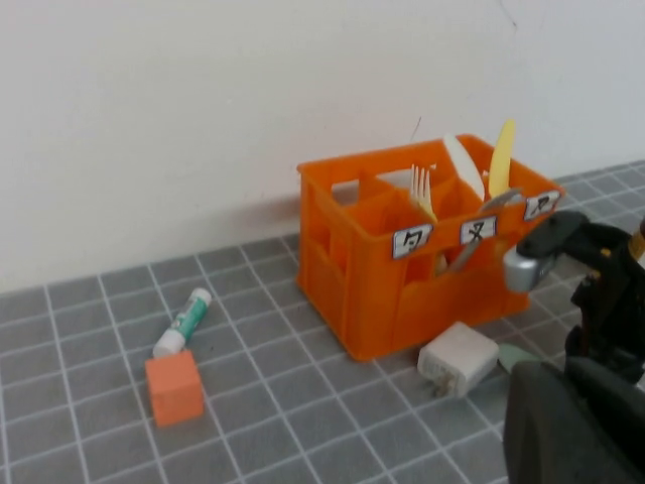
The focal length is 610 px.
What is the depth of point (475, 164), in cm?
62.1
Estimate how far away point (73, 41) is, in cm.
51.9
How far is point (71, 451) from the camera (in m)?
0.454
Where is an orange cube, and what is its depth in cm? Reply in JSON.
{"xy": [173, 375], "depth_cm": 46.9}
